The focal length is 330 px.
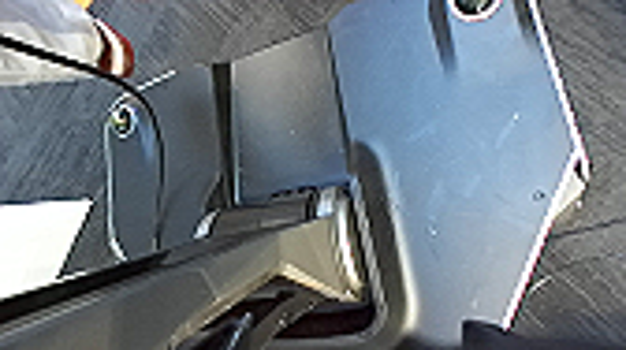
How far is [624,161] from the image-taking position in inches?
19.26

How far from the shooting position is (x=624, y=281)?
48.5 centimetres
